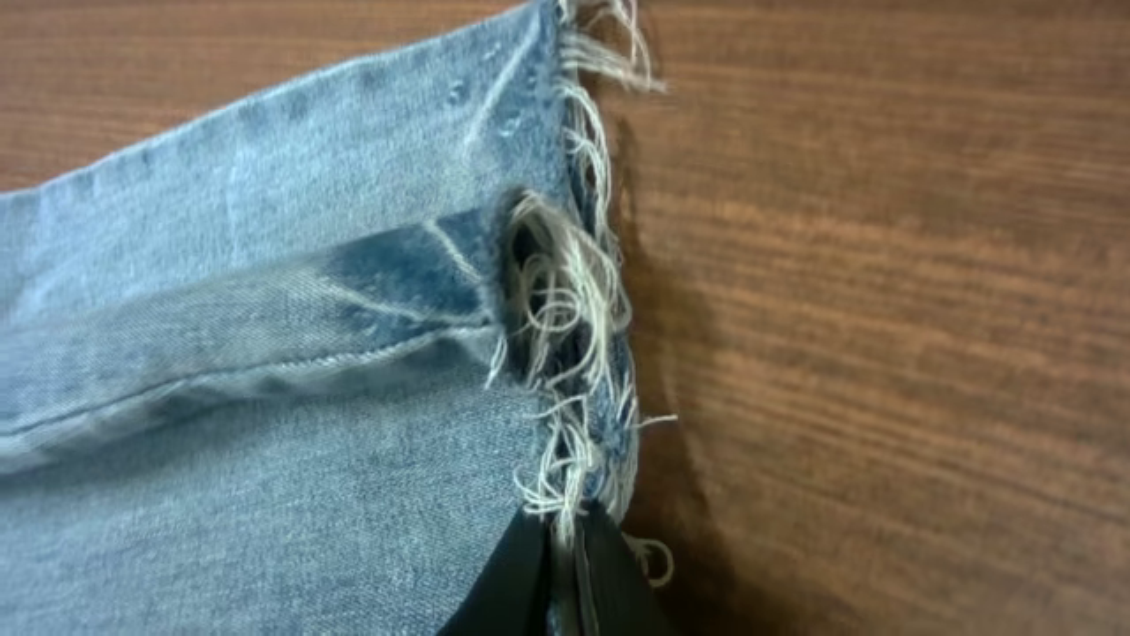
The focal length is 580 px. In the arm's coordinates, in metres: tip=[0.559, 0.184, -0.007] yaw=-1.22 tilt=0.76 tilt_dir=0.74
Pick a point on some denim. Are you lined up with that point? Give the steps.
Denim: at (272, 435)
Where the gripper would land if lowered vertically: (572, 522)
Error right in the image ~ -0.071 m
Error up in the image ~ 0.015 m
Image right, in the arm's axes = (cos(yaw), sin(yaw)) = (cos(-1.22), sin(-1.22)) = (0.344, -0.939)
Image up, in the arm's axes = (-sin(yaw), cos(yaw)) = (0.939, 0.344)
Move = error right * image right + error up * image up = -0.071 * (0.344, -0.939) + 0.015 * (0.939, 0.344) = (-0.010, 0.072) m
Goal = tip + move = (0.559, 0.184) + (-0.010, 0.072) = (0.549, 0.256) m
Distance to move = sqrt((-0.010)**2 + 0.072**2) = 0.073 m
Lined up (within 0.02 m)? 0.073 >= 0.02, so no
